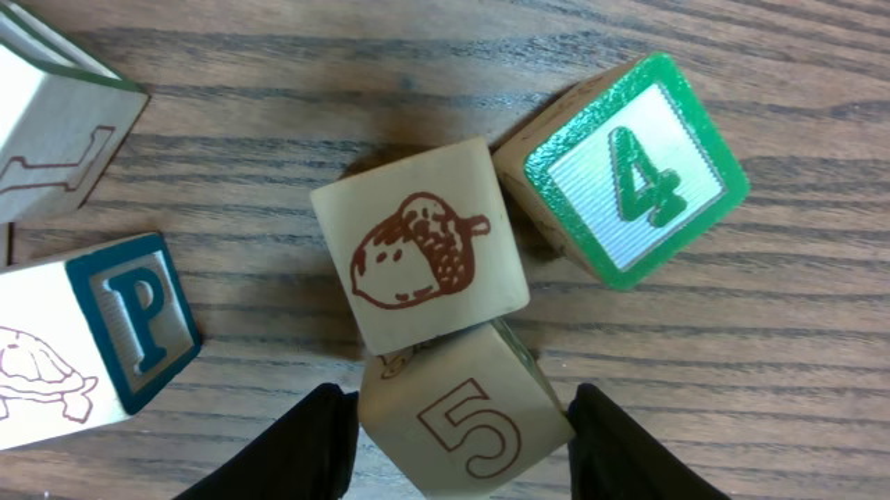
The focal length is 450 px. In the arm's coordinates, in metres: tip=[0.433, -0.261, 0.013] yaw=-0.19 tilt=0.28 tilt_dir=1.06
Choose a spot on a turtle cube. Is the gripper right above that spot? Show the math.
Turtle cube: at (100, 342)
Spot straight below the gripper: (442, 410)
Gap right in the image ≈ -0.058 m
Gap up in the image ≈ 0.021 m
Image right, in the arm's axes = (cos(yaw), sin(yaw)) = (cos(-0.19), sin(-0.19)) = (0.982, -0.189)
Image up, in the arm's axes = (-sin(yaw), cos(yaw)) = (0.189, 0.982)
Move = gap right × image right + gap up × image up = -0.058 × (0.982, -0.189) + 0.021 × (0.189, 0.982) = (-0.053, 0.032) m
Target = tip + move = (0.433, -0.261) + (-0.053, 0.032) = (0.380, -0.229) m
Distance to move = √((-0.053)² + 0.032²) = 0.062 m
Lined up (within 0.02 m)? 0.062 ≥ 0.02, so no
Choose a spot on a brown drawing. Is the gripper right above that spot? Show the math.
Brown drawing: at (412, 254)
Spot straight below the gripper: (442, 410)
Gap right in the image ≈ -0.006 m
Gap up in the image ≈ 0.037 m
Image right, in the arm's axes = (cos(yaw), sin(yaw)) = (cos(-0.19), sin(-0.19)) = (0.982, -0.189)
Image up, in the arm's axes = (-sin(yaw), cos(yaw)) = (0.189, 0.982)
Move = gap right × image right + gap up × image up = -0.006 × (0.982, -0.189) + 0.037 × (0.189, 0.982) = (0.001, 0.037) m
Target = tip + move = (0.433, -0.261) + (0.001, 0.037) = (0.434, -0.224) m
Distance to move = √(0.001² + 0.037²) = 0.037 m
Lined up (within 0.02 m)? 0.037 ≥ 0.02, so no
